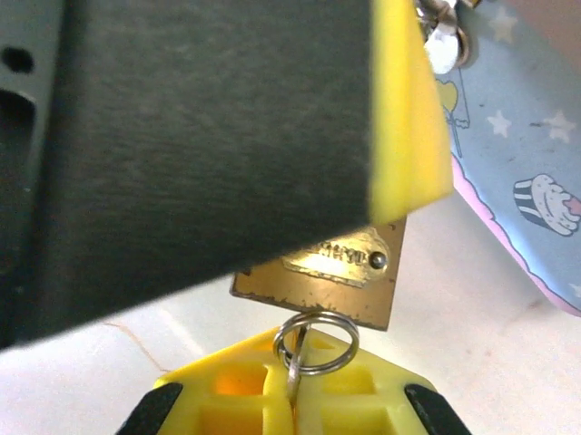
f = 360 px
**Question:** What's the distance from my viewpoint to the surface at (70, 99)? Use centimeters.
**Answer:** 3.0 centimeters

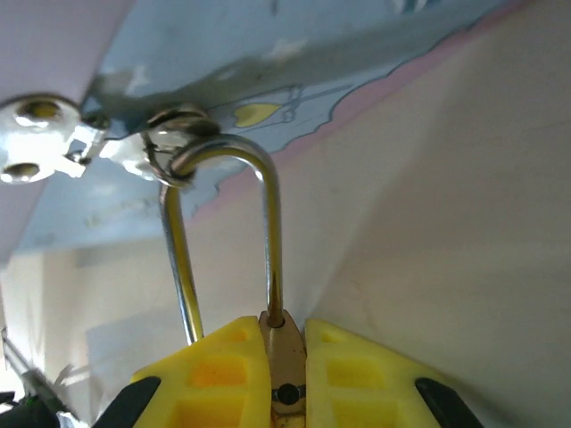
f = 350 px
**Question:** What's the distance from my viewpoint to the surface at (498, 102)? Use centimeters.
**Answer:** 6.5 centimeters

